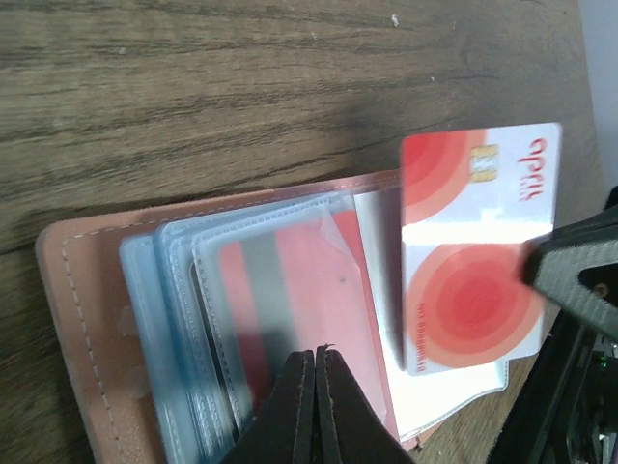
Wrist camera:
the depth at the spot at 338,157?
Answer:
Around 133 mm.
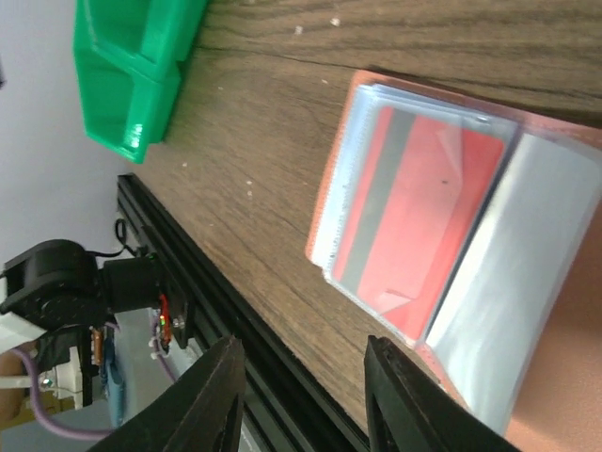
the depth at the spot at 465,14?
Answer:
Around 138 mm.
